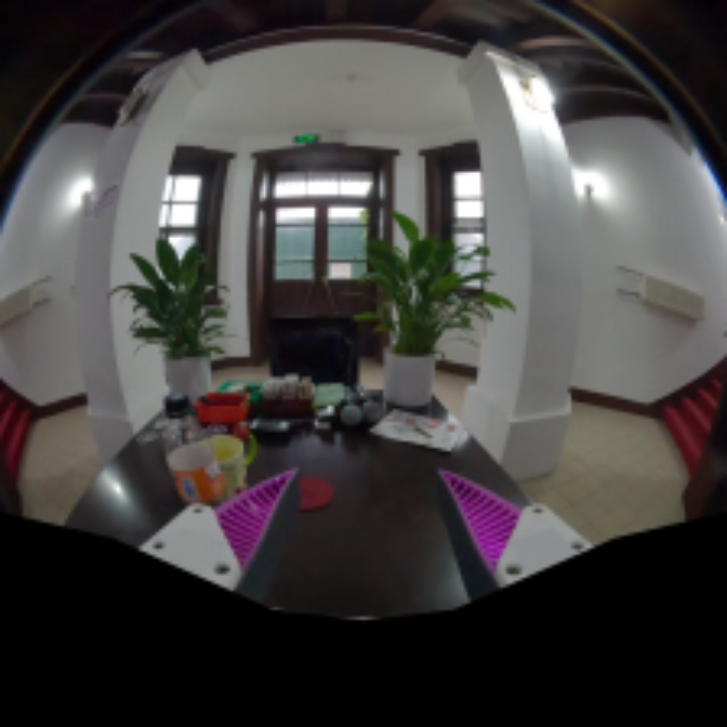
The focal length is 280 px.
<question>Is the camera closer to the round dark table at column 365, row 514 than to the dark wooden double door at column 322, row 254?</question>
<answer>yes</answer>
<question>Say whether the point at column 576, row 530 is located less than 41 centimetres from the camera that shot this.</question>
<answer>no</answer>
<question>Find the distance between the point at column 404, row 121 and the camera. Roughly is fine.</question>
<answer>254 centimetres</answer>
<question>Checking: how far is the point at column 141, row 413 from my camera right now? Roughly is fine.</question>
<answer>123 centimetres</answer>
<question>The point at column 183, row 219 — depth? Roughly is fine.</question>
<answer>273 centimetres</answer>
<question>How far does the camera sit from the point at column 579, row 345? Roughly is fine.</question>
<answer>250 centimetres</answer>
